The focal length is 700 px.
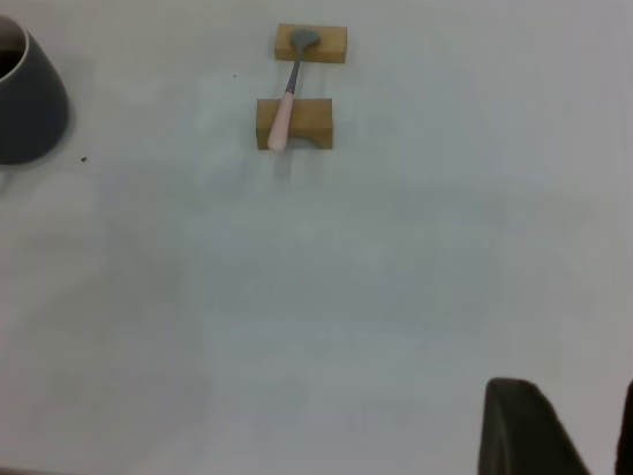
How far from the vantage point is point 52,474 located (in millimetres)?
448

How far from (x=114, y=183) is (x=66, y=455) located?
0.21 m

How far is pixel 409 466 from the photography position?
455 millimetres

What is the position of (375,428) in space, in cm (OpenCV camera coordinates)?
(3.9, 12.6, 46.6)

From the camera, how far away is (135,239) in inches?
20.86

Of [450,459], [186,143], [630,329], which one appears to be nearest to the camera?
[450,459]

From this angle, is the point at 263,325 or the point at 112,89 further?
the point at 112,89

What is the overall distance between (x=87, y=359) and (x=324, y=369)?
165 mm

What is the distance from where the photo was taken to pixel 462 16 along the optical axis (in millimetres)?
646

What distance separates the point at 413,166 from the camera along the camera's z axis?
566 mm

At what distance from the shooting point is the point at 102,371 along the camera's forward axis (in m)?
0.48

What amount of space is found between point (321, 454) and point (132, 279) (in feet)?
0.61

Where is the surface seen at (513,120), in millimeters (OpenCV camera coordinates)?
(164, -97, 590)

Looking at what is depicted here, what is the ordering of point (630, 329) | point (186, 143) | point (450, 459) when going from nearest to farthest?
point (450, 459) → point (630, 329) → point (186, 143)

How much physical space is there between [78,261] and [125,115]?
137 millimetres

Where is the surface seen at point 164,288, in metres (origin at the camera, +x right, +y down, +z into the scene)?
(-0.111, 0.038, 0.511)

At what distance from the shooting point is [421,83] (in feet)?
1.99

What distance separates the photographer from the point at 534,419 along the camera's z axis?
0.352 ft

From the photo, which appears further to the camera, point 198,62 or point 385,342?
point 198,62

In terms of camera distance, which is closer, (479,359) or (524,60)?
(479,359)

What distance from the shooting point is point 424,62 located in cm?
61.9

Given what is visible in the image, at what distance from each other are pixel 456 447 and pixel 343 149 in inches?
9.72

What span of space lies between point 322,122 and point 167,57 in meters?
0.16
